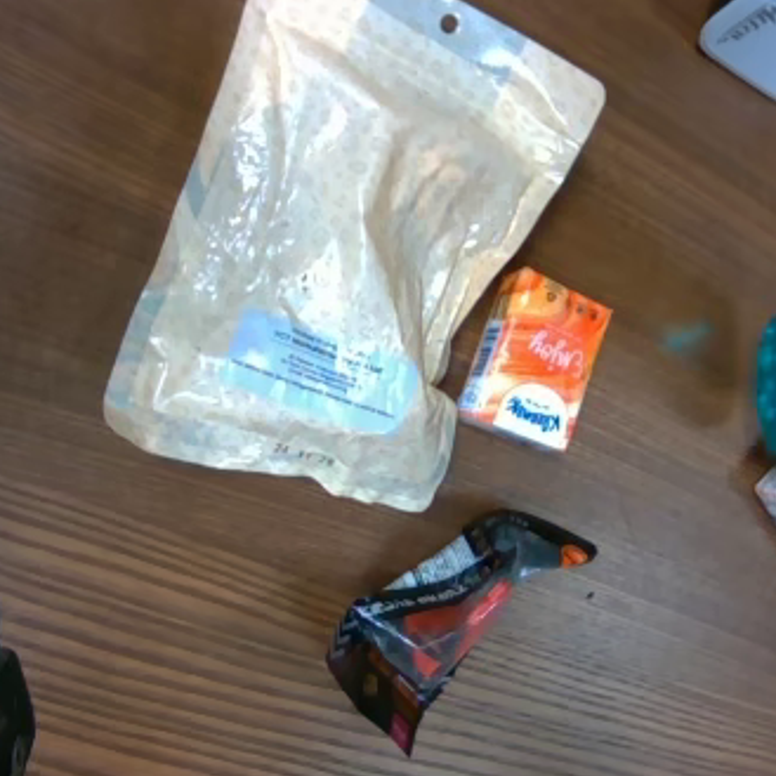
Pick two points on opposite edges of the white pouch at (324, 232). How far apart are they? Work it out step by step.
Actual span ≈ 13.3 cm
Edge pixels: (186, 182), (483, 291)
Span in pixels = sqrt((483 - 186)^2 + (291 - 182)^2) = 316 px
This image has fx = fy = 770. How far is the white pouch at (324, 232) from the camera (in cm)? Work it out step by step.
Distance = focal length * actual span / span in pixels = 770 * 13.3 / 316 = 32.4 cm
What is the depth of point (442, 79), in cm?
33.7
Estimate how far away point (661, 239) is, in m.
0.411
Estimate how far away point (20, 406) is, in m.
0.299
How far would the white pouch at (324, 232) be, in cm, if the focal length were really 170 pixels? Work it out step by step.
Distance = focal length * actual span / span in pixels = 170 * 13.3 / 316 = 7.2 cm
